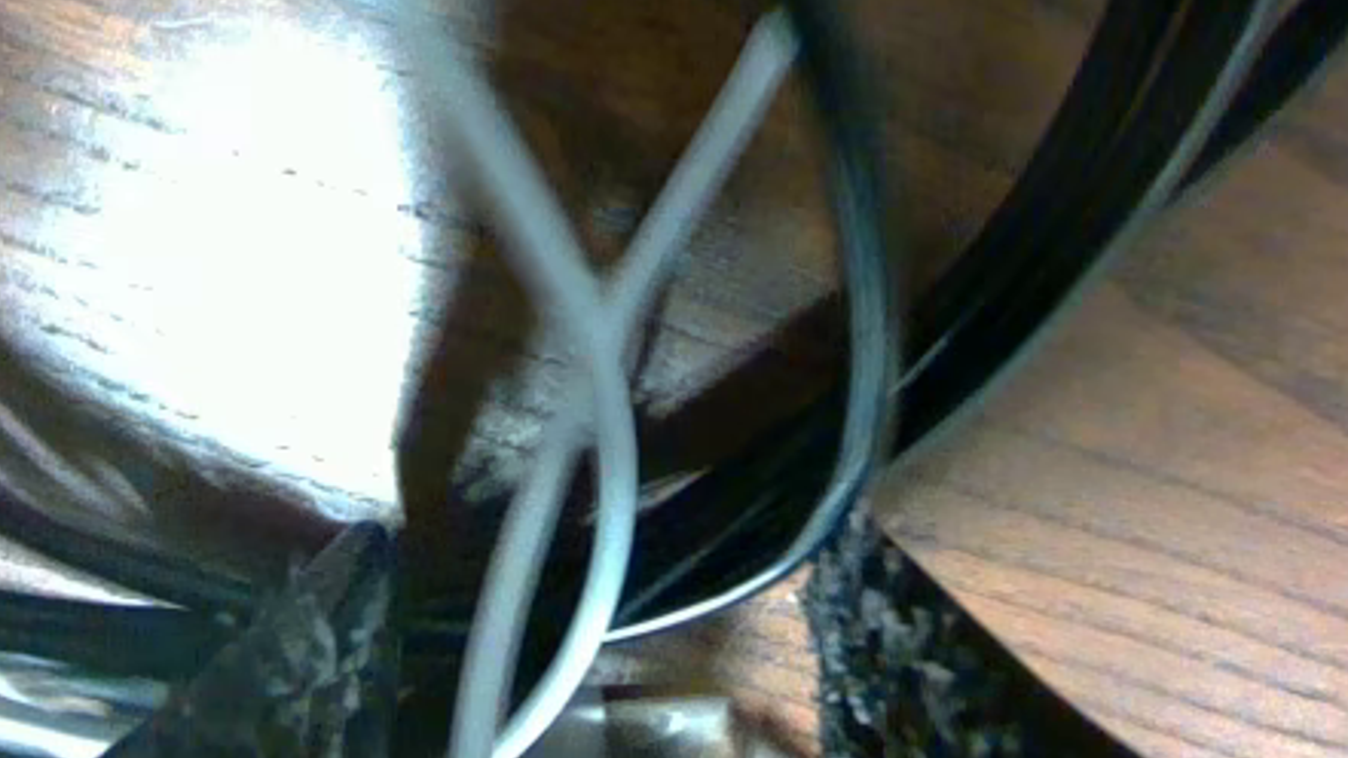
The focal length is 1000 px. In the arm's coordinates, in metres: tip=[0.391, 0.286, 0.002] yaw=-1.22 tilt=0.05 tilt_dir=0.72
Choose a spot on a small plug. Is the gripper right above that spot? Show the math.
Small plug: at (655, 744)
Where the gripper would land: (583, 584)
Offset right in the image ≈ 0.008 m
Offset up in the image ≈ -0.027 m
Image right, in the arm's axes = (cos(yaw), sin(yaw)) = (cos(-1.22), sin(-1.22)) = (0.344, -0.939)
Image up, in the arm's axes = (-sin(yaw), cos(yaw)) = (0.939, 0.344)
Move = offset right · image right + offset up · image up = 0.008 · (0.344, -0.939) + (-0.027) · (0.939, 0.344) = (-0.023, -0.017) m
New position = tip + move = (0.391, 0.286) + (-0.023, -0.017) = (0.368, 0.269) m
Length of the move = √((-0.023)² + (-0.017)²) = 0.029 m
Lined up (within 0.02 m)? 0.029 ≥ 0.02, so no
